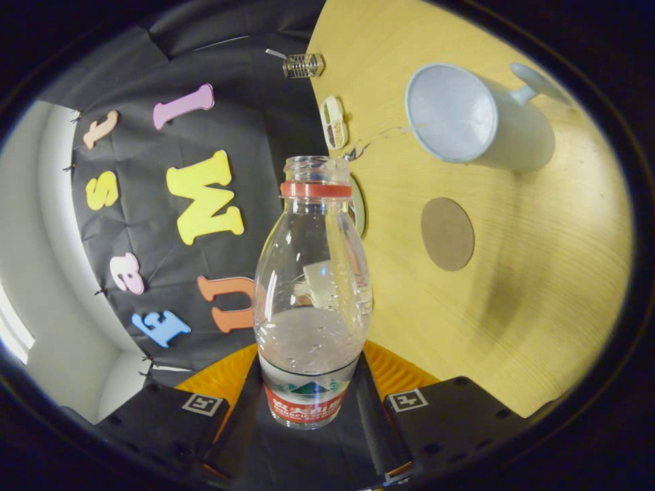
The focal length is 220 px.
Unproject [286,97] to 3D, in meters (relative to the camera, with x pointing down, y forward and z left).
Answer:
(-0.611, 0.623, 0.126)

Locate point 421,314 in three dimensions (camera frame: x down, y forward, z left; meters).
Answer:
(0.148, 0.381, -0.183)

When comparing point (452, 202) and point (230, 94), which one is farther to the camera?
point (230, 94)

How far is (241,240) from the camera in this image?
756 millimetres

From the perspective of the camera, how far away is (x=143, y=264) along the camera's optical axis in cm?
74.1

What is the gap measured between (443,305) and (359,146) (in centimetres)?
41.4

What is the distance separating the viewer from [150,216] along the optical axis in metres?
0.69

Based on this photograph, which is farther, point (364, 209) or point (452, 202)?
point (364, 209)

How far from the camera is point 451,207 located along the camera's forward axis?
0.26 m

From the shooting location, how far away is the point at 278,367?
0.09 m

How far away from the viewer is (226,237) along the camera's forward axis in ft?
2.46

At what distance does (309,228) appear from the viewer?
0.291ft

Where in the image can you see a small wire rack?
[302, 66]

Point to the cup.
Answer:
(476, 118)

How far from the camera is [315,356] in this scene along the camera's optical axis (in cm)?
8.8

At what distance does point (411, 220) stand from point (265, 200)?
51.6cm

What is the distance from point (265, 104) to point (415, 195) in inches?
26.20

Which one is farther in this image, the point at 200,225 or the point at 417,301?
the point at 200,225

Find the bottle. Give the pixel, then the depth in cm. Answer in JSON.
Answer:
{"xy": [311, 292], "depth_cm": 8.7}

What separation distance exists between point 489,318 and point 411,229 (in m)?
0.22

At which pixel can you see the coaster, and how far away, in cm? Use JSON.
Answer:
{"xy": [447, 233], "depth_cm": 27.8}

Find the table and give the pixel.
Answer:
[531, 292]
